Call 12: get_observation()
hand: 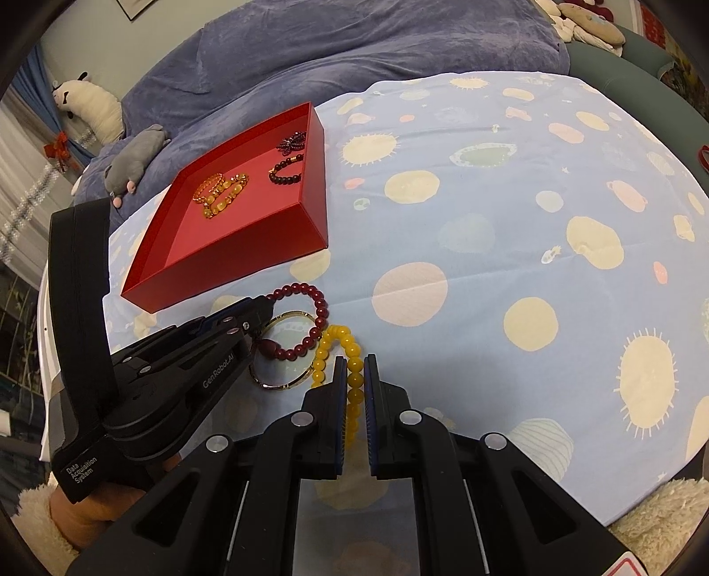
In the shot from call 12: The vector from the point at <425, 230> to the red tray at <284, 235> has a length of 0.104 meters.
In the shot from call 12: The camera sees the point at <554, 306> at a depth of 0.136 meters.
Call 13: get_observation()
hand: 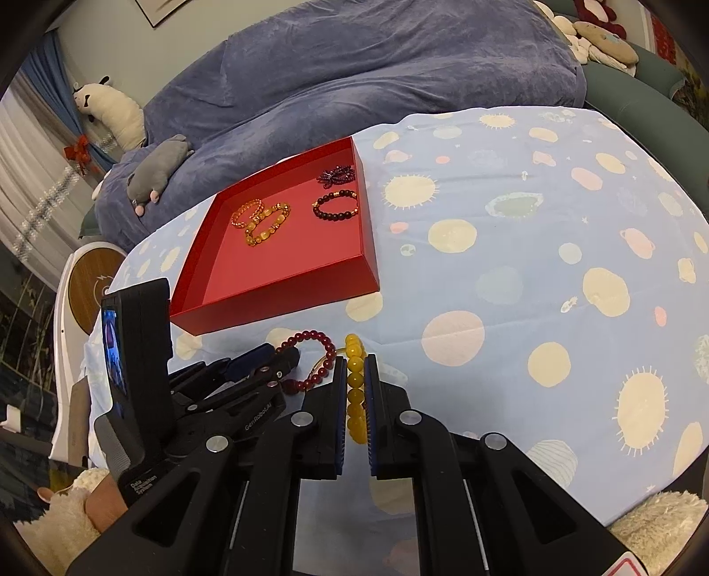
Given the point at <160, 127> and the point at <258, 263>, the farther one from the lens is the point at <160, 127>.
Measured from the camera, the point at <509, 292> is 0.200 meters away.
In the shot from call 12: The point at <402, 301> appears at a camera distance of 0.172 meters.
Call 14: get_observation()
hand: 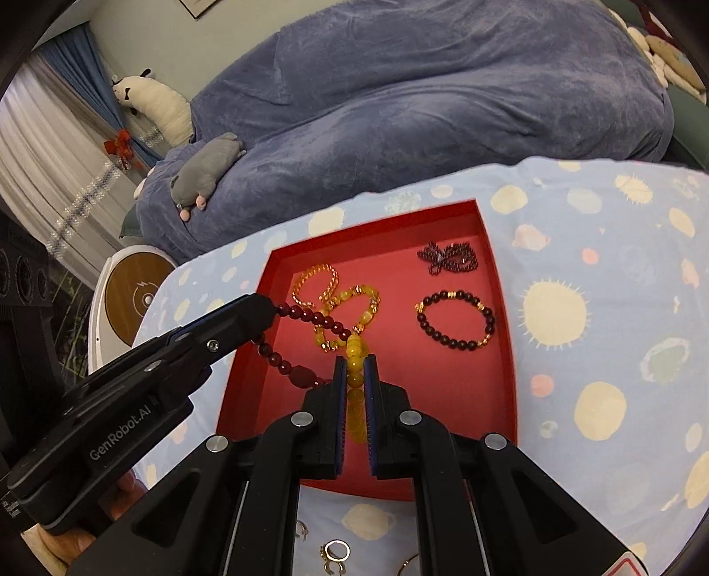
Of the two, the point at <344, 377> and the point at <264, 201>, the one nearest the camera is the point at <344, 377>.
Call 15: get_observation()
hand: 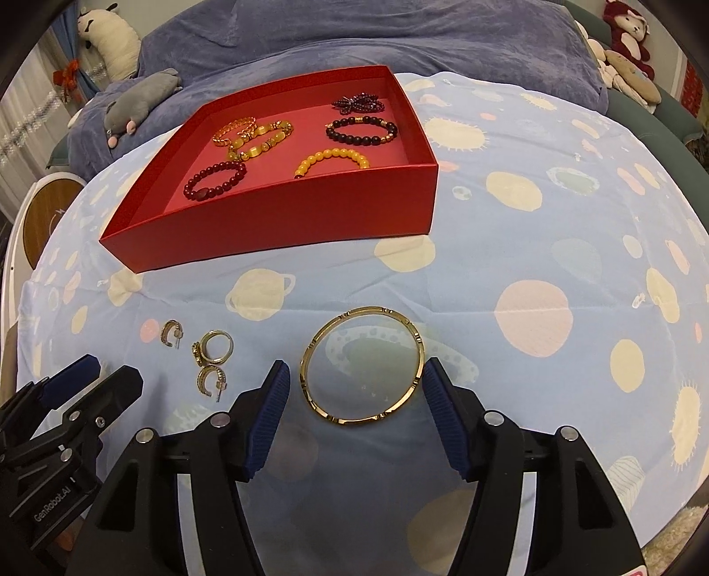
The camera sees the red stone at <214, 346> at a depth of 0.141 meters.
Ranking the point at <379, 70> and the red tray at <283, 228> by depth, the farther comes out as the point at <379, 70>.
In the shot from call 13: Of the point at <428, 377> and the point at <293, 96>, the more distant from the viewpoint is the point at <293, 96>.
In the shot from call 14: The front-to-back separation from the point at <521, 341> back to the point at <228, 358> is 0.138 meters.
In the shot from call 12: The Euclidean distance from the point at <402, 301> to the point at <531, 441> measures 0.116 meters.
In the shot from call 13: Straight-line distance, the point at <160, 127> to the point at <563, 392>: 1.980 meters.
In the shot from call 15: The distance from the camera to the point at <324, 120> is 0.255 meters.
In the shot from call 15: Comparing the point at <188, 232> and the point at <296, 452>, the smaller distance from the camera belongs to the point at <296, 452>.
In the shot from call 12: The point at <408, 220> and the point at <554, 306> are 0.123 meters apart.
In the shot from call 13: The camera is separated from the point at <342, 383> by 0.099 meters.
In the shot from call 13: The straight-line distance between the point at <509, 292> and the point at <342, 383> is 0.168 meters.
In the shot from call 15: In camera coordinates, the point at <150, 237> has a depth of 0.144 meters.
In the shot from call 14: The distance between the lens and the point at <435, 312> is 0.239 meters.
